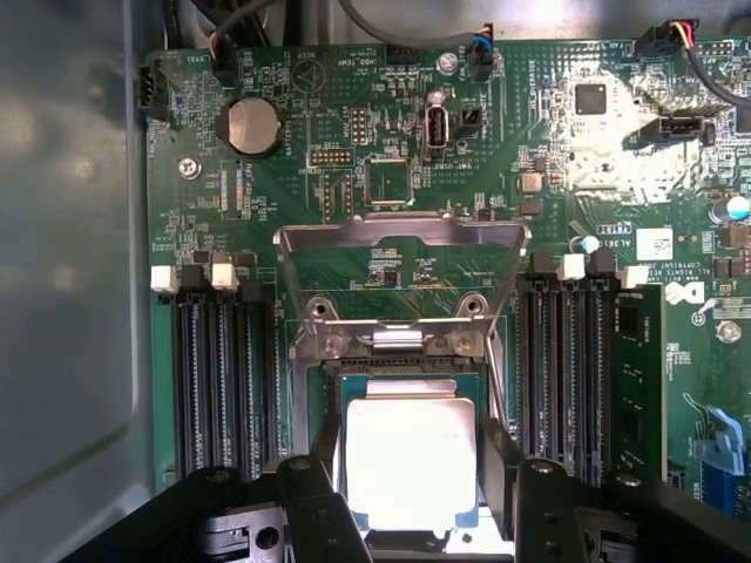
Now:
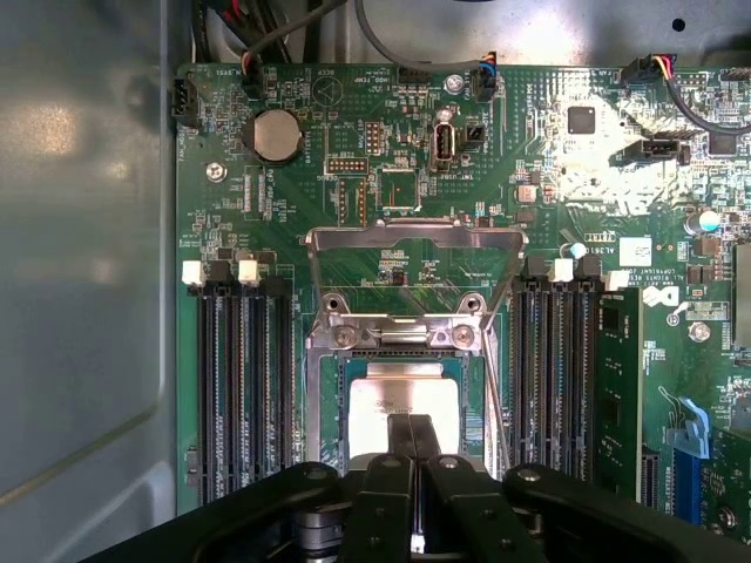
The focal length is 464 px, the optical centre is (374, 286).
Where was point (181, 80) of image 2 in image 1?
[147, 68]
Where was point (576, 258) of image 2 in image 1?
[588, 253]
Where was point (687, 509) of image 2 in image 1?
hidden
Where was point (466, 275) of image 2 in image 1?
[466, 274]
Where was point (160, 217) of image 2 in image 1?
[128, 219]
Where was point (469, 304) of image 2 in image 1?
[470, 306]
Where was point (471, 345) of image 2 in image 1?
[472, 351]
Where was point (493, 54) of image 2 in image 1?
[489, 26]
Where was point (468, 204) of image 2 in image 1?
[466, 196]
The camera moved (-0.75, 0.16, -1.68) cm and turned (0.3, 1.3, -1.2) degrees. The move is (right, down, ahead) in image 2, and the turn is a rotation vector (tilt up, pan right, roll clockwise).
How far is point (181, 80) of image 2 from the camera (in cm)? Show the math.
Same point in image 1: (147, 68)
Lens distortion: small
With the camera's turn undone = (147, 68) rotated by (-0.3, -1.3, 1.2) degrees = (139, 64)
Shift in x = 139 - 181 = -42 px
Pixels from centre = 139 - 374 = -235 px
Depth = (focal length × move right - pixels from centre × move ahead) / shift = (464 × (-0.75) - (-235) × (-1.68)) / (-42) = (-348 - 394.8) / (-42) = -742.8 / (-42) = 17.7 cm
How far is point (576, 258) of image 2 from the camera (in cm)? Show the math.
Same point in image 1: (588, 253)
Lens distortion: small
With the camera's turn undone = (588, 253) rotated by (-0.3, -1.3, 1.2) degrees = (576, 260)
Shift in y = 260 - 258 = 2 px, too small to triangulate
Depth ≈ 17.7 cm
